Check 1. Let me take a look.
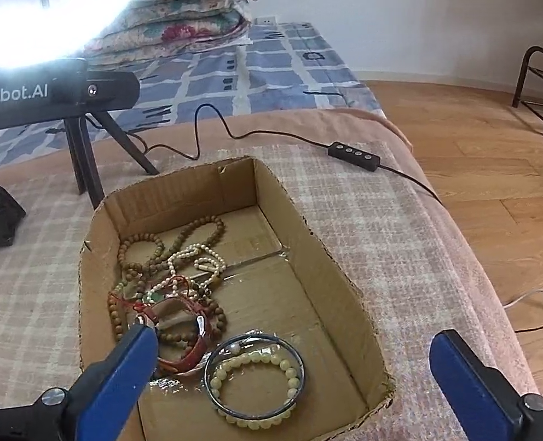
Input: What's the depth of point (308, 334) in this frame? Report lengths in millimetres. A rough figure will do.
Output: 241
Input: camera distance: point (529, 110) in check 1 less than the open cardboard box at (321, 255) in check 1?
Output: no
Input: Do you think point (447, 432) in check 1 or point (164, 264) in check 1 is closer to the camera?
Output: point (447, 432) in check 1
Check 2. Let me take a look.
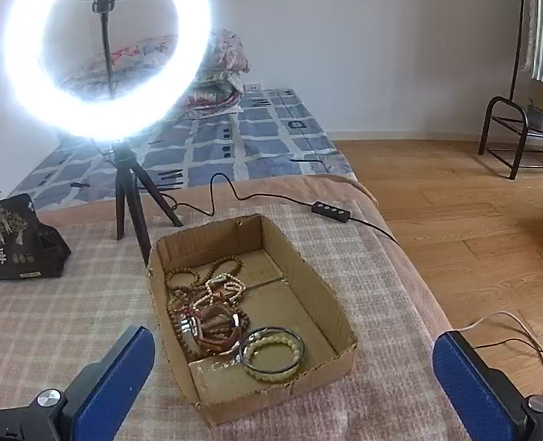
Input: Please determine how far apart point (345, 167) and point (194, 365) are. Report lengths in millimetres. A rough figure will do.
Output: 588
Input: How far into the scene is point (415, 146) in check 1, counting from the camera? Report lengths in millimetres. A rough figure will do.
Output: 1071
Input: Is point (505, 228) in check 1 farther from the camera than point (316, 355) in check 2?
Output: yes
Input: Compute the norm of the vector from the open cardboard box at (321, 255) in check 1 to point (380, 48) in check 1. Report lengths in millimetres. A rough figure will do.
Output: 1579
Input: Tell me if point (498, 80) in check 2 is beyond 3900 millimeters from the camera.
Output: no
